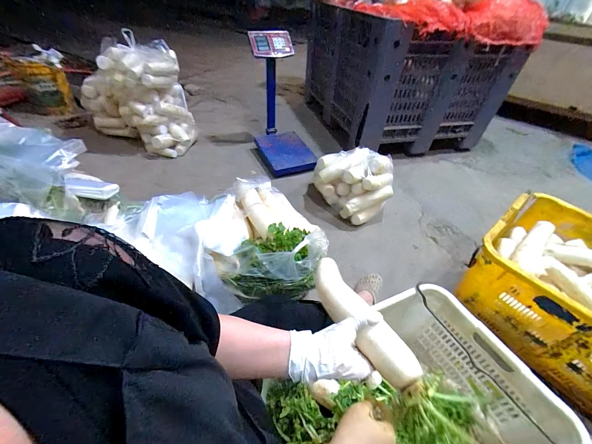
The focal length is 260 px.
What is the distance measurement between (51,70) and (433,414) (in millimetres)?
2272

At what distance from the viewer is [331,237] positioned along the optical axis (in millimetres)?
1240

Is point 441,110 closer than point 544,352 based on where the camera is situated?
No

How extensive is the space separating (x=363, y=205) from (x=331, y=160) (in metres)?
0.281

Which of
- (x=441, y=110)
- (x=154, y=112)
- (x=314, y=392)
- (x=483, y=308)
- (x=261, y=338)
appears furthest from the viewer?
(x=441, y=110)

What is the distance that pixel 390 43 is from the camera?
141.6cm

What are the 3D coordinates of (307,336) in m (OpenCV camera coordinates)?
(0.018, 0.175, 0.396)

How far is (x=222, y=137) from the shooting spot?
1839 millimetres

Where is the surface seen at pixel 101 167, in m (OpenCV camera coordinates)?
(-1.162, -0.327, 1.543)

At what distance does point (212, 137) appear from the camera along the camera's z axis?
1.849 m

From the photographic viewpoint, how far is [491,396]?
66.8 cm

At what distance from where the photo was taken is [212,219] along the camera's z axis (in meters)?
0.766

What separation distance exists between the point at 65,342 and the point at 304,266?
2.020 feet

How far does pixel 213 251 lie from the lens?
74.7cm

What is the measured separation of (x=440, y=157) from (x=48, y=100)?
2638 millimetres

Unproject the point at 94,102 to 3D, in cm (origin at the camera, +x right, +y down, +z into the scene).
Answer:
(-119.6, -70.9, 153.2)

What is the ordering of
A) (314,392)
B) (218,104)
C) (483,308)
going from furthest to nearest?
(218,104), (483,308), (314,392)

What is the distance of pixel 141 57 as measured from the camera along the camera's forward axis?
127.2 cm

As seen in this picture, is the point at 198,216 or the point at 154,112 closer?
the point at 198,216

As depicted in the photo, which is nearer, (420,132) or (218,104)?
(420,132)

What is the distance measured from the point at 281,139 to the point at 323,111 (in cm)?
51.8

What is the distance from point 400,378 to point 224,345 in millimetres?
276

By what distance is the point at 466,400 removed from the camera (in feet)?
1.225
